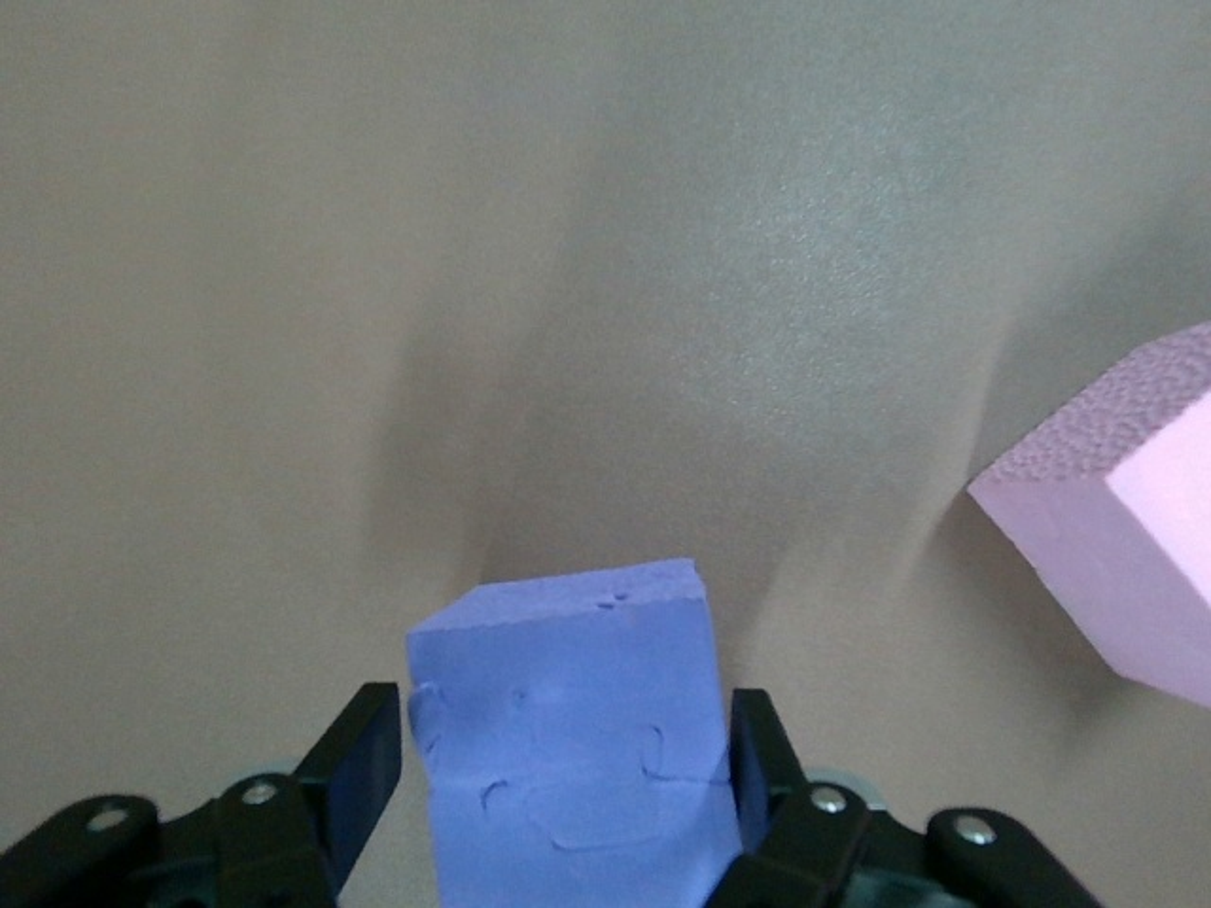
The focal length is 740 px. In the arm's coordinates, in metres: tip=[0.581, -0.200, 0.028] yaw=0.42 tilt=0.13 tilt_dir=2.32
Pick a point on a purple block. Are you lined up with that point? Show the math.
Purple block: pixel (568, 731)
Going straight down, the gripper lands at: (565, 739)
Error right in the picture ~ 0.004 m
Error up in the picture ~ 0.010 m
Picture right, in the arm's axes = (cos(yaw), sin(yaw)) = (cos(0.42), sin(0.42)) = (0.913, 0.408)
Picture up, in the arm's axes = (-sin(yaw), cos(yaw)) = (-0.408, 0.913)
Move = error right * picture right + error up * picture up = 0.004 * (0.913, 0.408) + 0.010 * (-0.408, 0.913) = (0.000, 0.011) m
Goal = tip + move = (0.581, -0.200) + (0.000, 0.011) = (0.581, -0.189) m
Distance to move = sqrt(0.000**2 + 0.011**2) = 0.011 m
Lined up (within 0.02 m)? 0.011 < 0.02, so yes
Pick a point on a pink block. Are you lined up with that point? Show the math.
Pink block: pixel (1124, 547)
Going straight down, the gripper lands at: (565, 739)
Error right in the picture ~ 0.114 m
Error up in the picture ~ 0.042 m
Picture right, in the arm's axes = (cos(yaw), sin(yaw)) = (cos(0.42), sin(0.42)) = (0.913, 0.408)
Picture up, in the arm's axes = (-sin(yaw), cos(yaw)) = (-0.408, 0.913)
Move = error right * picture right + error up * picture up = 0.114 * (0.913, 0.408) + 0.042 * (-0.408, 0.913) = (0.087, 0.085) m
Goal = tip + move = (0.581, -0.200) + (0.087, 0.085) = (0.668, -0.115) m
Distance to move = sqrt(0.087**2 + 0.085**2) = 0.122 m
Lined up (within 0.02 m)? 0.122 >= 0.02, so no
